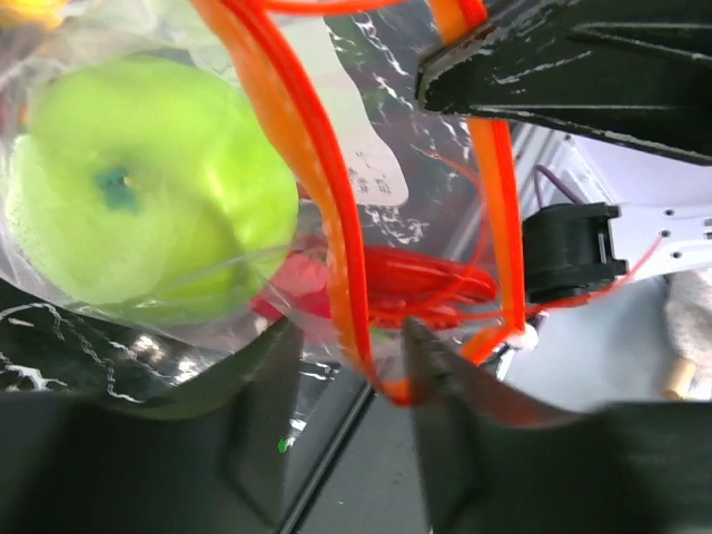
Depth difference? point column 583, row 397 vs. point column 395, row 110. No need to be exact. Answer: 8 centimetres
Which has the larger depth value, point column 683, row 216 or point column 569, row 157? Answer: Point column 569, row 157
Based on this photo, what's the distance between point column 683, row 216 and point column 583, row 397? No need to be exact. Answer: 30 centimetres
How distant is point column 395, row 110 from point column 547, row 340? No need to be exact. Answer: 33 centimetres
